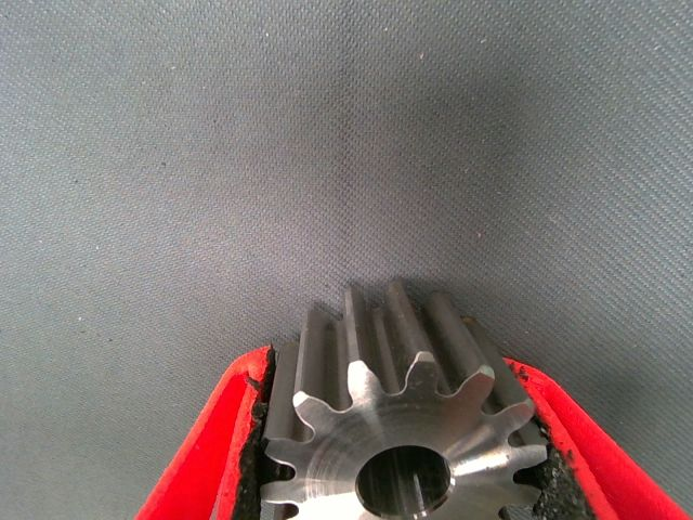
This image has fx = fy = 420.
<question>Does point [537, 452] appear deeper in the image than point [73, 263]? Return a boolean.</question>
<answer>False</answer>
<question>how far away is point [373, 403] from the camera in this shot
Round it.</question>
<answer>Around 3 inches.</answer>
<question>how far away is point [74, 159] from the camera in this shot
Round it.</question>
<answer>Around 3 inches.</answer>
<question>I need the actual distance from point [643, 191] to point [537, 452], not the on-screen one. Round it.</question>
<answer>Around 2 inches.</answer>
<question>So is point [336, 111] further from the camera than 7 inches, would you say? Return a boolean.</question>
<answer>False</answer>
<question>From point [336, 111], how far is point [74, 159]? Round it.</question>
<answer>Around 2 inches.</answer>
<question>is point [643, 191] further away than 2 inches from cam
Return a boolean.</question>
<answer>True</answer>
